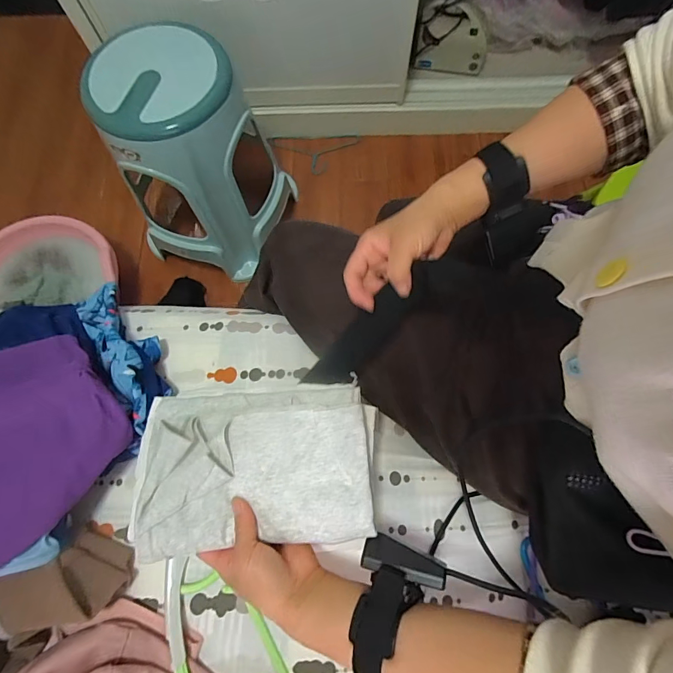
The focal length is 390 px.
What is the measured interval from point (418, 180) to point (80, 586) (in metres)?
1.271

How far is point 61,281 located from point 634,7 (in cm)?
173.0

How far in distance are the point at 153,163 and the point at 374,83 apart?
2.404 ft

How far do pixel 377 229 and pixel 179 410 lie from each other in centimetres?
25.7

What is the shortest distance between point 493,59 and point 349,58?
20.04 inches

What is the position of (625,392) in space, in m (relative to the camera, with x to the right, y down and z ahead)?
(0.137, 0.026, 0.184)

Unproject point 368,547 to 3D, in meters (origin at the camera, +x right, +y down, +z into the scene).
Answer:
(0.028, 0.181, 0.333)

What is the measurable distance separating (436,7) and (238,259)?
915 mm

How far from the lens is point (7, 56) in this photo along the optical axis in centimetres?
133.9

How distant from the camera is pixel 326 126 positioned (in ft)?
4.117

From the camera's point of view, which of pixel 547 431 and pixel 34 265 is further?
pixel 34 265

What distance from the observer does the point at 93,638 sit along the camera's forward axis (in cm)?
35.1

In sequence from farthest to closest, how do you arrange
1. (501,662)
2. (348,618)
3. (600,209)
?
(600,209), (348,618), (501,662)

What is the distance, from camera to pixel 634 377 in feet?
0.596

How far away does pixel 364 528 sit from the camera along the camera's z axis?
0.330 meters

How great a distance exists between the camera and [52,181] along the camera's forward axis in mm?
1509

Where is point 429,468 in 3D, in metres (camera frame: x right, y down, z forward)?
(0.104, 0.148, 0.435)

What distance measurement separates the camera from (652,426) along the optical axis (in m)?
0.169

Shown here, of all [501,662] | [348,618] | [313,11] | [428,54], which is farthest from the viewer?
[428,54]

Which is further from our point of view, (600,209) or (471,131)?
(471,131)

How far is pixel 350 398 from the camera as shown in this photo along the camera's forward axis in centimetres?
35.4

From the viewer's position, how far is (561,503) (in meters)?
0.263

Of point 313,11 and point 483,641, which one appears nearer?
point 483,641
